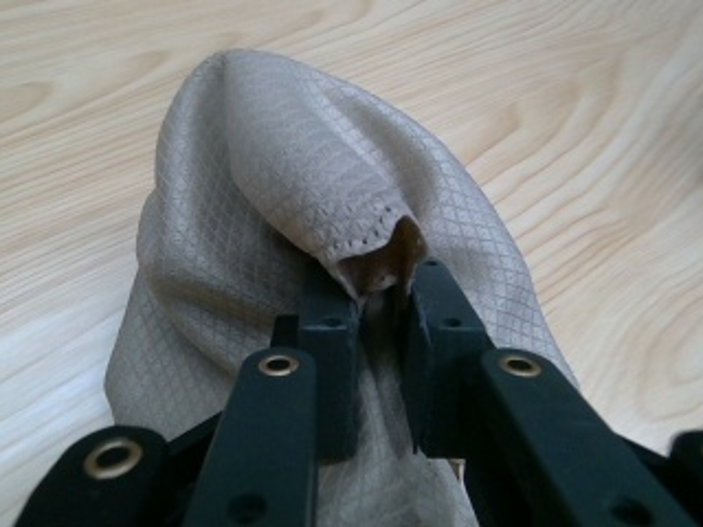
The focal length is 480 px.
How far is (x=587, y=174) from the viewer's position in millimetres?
222

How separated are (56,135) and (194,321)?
0.115 metres

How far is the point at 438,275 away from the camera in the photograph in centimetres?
9.3

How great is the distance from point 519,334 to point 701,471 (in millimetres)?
51

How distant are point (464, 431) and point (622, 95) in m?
0.255

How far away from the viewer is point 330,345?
75 mm

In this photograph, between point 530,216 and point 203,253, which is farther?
point 530,216

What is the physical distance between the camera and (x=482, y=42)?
0.259 m

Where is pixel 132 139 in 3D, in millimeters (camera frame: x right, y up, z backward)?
(-81, 46, -171)

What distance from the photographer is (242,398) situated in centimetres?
6.1

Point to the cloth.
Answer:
[319, 207]

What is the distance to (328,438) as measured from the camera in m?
0.077

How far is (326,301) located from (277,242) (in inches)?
0.80

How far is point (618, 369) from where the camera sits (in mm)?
172

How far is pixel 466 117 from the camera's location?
0.729 feet

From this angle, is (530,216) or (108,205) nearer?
(108,205)

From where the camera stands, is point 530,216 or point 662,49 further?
point 662,49

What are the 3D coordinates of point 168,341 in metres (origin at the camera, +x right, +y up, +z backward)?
(-0.041, -0.017, -0.103)
